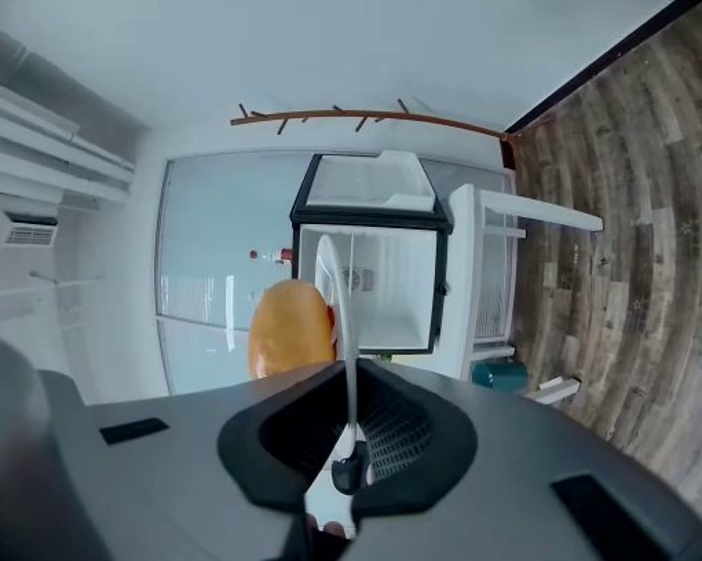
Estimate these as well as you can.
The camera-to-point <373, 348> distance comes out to 636 mm.
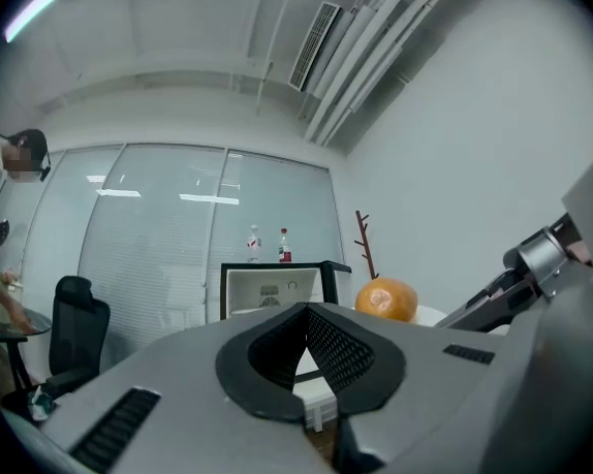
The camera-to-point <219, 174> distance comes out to 1176 mm.
